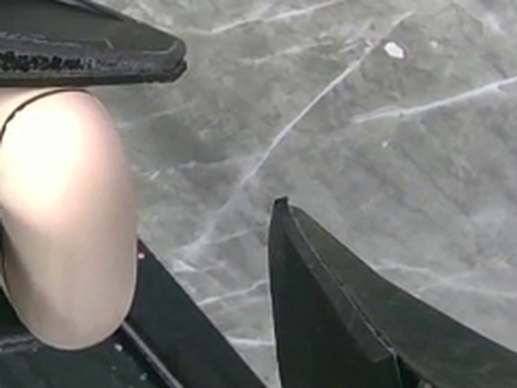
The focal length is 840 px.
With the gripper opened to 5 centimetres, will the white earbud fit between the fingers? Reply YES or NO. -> YES
